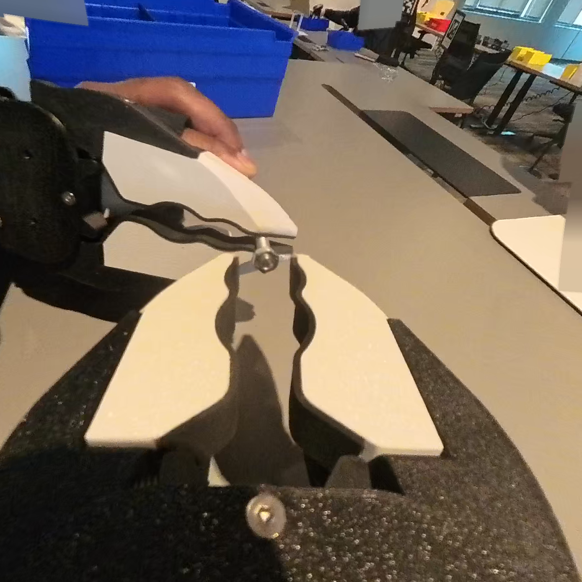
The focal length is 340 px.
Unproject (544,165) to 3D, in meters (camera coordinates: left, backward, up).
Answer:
(-2.464, -3.519, 1.250)

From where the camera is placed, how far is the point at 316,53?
109.37 inches

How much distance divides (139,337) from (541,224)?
1.457 feet

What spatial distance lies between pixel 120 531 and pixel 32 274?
0.746 feet

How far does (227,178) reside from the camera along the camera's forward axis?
143 millimetres

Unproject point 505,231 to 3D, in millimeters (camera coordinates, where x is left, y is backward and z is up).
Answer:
(-216, -364, 62)

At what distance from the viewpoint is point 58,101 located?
0.128 meters

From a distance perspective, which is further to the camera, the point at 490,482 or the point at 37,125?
the point at 37,125

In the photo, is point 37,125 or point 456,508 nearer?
point 456,508

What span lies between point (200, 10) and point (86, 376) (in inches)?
24.45

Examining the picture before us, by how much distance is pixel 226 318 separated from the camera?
0.100 m

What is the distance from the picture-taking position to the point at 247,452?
170mm

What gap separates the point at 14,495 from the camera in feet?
0.168

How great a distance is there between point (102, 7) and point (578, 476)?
2.256 ft

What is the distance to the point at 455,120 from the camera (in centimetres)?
287.5

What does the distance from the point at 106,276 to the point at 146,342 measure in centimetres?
10.4

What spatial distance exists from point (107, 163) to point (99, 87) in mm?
62

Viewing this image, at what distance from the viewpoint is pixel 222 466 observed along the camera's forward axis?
0.163m

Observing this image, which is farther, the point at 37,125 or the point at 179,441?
the point at 37,125

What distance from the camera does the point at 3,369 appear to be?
0.551ft

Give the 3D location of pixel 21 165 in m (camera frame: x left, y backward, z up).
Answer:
(0.119, -0.136, 0.055)
